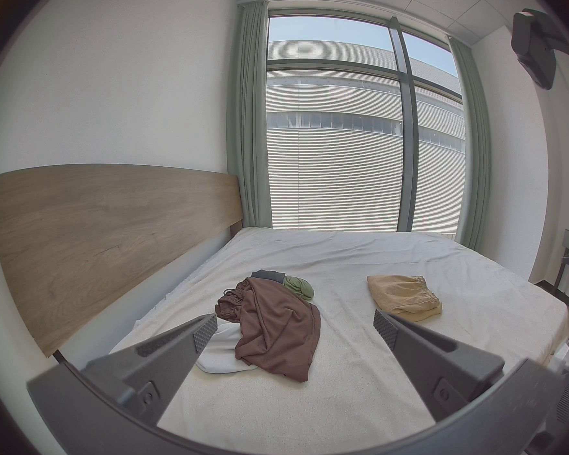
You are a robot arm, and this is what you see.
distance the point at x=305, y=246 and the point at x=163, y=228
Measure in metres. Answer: Approx. 0.786 m
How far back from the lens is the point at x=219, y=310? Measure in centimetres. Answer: Approx. 46.8 cm
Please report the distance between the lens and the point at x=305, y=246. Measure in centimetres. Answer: Approx. 106.3 cm
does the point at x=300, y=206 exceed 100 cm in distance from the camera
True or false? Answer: True
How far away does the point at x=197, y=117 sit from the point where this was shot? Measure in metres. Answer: Approx. 0.843 m
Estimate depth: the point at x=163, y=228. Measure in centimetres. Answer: Approx. 58.3 cm
